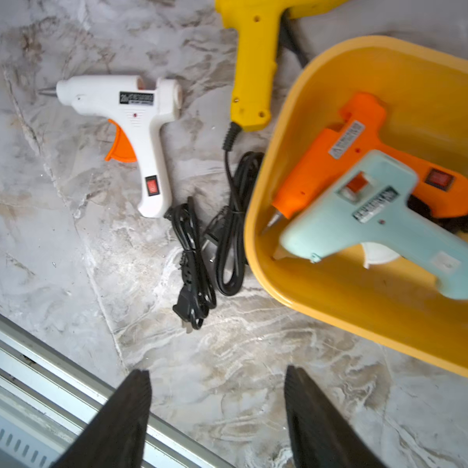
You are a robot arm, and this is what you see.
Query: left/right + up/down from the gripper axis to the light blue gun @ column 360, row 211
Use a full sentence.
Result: The sideways and vertical offset from the gripper's axis to the light blue gun @ column 360, row 211 is 9.4 cm to the right and 2.1 cm up.
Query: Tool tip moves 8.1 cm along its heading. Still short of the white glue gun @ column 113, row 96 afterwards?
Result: Yes.
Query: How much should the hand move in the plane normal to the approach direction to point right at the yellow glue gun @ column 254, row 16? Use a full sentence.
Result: The in-plane displacement from the gripper axis to the yellow glue gun @ column 254, row 16 amounts to 2.4 cm to the right and 13.4 cm up.
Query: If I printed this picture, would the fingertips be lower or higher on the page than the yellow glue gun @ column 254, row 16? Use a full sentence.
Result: In the picture, the fingertips appear lower than the yellow glue gun @ column 254, row 16.
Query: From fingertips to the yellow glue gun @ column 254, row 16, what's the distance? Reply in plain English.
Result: Distance from the fingertips to the yellow glue gun @ column 254, row 16: 22.3 cm.
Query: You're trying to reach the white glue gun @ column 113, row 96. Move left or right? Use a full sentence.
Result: To reach the white glue gun @ column 113, row 96, the hand has to go left.
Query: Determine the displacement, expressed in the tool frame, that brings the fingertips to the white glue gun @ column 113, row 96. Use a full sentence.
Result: In the gripper's frame, the offset from the fingertips to the white glue gun @ column 113, row 96 is 8.8 cm to the left, 8.5 cm up and 17.6 cm forward.
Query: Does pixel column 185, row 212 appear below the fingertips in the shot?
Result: No.
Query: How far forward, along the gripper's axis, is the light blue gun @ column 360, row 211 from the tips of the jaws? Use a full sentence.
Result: Along the gripper's pointing direction, the light blue gun @ column 360, row 211 lies ahead of the fingertips by 10.2 cm.
